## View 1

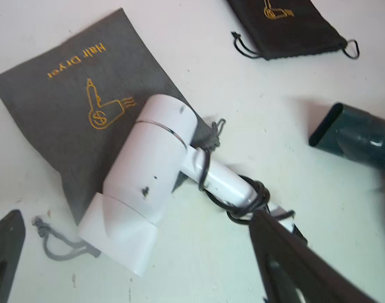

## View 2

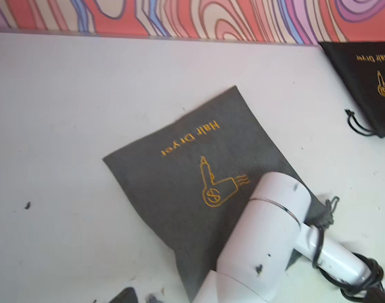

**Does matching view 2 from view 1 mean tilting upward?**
Yes.

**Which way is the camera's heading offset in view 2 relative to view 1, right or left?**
Left.

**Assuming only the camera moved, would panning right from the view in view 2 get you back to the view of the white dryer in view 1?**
Yes.

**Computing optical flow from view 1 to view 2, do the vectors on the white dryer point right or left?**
Right.

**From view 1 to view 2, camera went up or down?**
Up.

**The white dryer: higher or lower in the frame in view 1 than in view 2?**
Higher.

